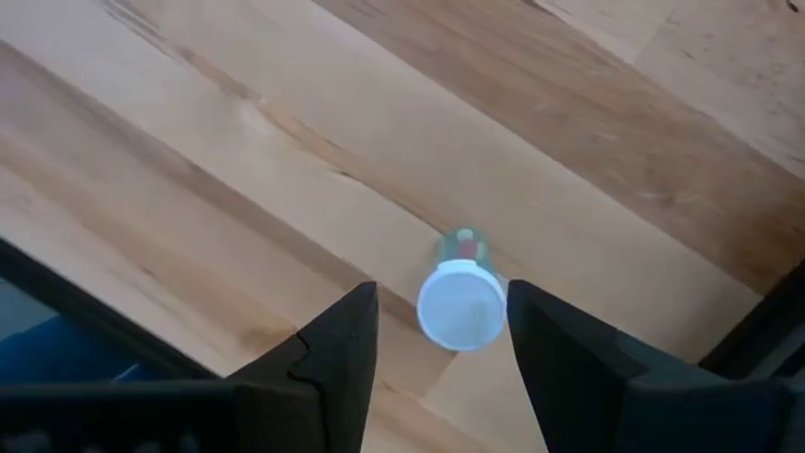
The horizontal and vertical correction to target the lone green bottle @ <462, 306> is 0.5 cm to the right and 0.8 cm down.
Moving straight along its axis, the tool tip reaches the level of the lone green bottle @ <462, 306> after 0.8 cm.
